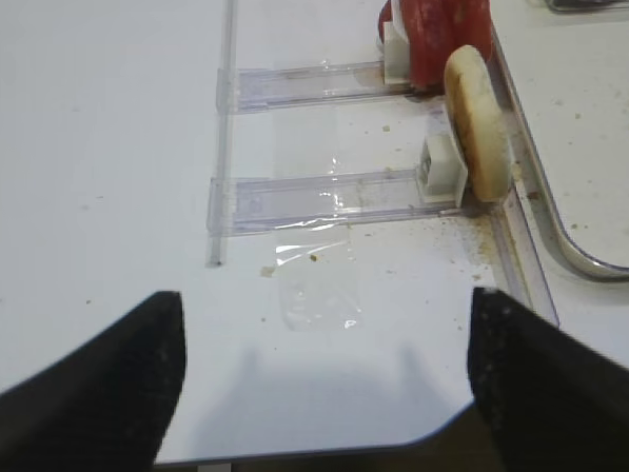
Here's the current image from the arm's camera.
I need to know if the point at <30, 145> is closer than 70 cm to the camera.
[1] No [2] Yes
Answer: 2
